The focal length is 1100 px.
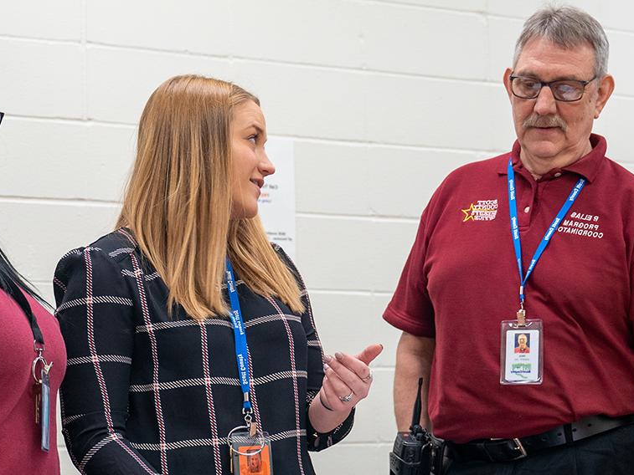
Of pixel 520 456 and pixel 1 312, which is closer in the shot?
pixel 1 312

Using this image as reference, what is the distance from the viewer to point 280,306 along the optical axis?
208 cm

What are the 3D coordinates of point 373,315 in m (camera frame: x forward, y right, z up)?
(3.17, 0.16, -0.22)

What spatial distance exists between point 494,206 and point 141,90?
118 cm

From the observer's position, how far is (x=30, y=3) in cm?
295

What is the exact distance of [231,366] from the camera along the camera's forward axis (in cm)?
194

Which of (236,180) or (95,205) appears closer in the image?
(236,180)

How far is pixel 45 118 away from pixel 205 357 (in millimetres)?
1251

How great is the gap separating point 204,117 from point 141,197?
0.62 ft

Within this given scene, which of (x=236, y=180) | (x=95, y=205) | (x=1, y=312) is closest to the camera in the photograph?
(x=1, y=312)

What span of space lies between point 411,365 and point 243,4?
128 cm

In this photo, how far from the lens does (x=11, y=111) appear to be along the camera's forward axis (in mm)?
2904

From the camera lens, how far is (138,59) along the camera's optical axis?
3024 mm

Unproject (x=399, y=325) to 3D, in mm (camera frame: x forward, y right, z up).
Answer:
(2366, 178, -190)

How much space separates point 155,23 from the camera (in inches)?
120

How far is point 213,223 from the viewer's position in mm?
2020

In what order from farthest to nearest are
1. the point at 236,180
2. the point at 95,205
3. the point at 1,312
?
1. the point at 95,205
2. the point at 236,180
3. the point at 1,312

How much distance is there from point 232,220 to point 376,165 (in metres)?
1.14

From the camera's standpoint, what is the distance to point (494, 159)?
2.38 metres

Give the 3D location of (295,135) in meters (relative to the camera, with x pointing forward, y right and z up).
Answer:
(3.14, -0.06, 0.29)

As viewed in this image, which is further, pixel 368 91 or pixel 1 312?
pixel 368 91

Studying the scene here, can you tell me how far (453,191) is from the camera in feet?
7.76

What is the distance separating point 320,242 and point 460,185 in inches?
33.1
